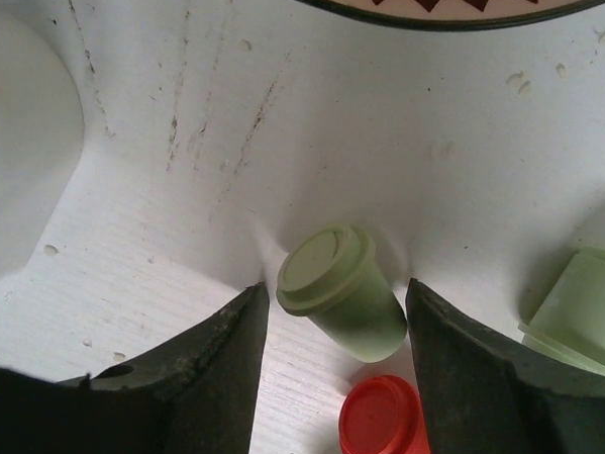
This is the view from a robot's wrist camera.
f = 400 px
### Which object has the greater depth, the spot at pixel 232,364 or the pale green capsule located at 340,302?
The pale green capsule located at 340,302

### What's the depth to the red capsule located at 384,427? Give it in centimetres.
~13.7cm

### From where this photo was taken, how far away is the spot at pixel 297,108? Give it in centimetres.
~12.9cm

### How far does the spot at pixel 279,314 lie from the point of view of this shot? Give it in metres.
~0.150m

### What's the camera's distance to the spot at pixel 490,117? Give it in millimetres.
~128mm

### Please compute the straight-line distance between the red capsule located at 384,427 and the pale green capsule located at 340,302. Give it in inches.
~2.2in

